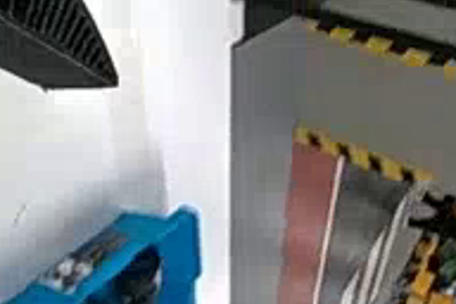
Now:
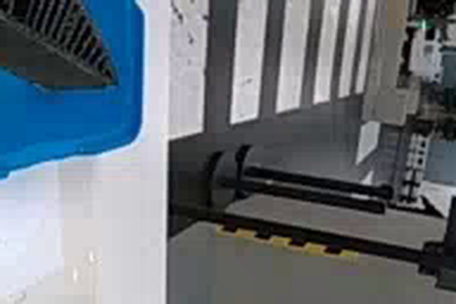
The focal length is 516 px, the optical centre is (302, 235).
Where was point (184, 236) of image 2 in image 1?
[272, 34]
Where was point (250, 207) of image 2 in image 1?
[350, 3]
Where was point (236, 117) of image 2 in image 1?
out of view
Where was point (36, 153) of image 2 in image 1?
out of view
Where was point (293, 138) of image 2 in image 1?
out of view
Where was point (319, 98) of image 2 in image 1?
out of view
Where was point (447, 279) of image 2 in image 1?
out of view
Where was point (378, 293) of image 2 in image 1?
out of view
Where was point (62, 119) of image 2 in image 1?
out of view
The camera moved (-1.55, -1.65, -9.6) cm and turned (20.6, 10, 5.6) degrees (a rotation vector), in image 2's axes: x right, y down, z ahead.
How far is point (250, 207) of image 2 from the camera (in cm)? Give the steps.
In image 1: (350, 3)
Lens distortion: small
Corrected for the turn = (350, 3) rotated by (-20.6, -10, -5.6) degrees = (246, 203)
Parallax in x = 246 - 250 = -4 px, too small to triangulate
Estimated depth: about 291.0 cm
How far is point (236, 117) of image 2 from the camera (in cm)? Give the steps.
In image 1: out of view, so can't triangulate
Estimated depth: about 278.5 cm
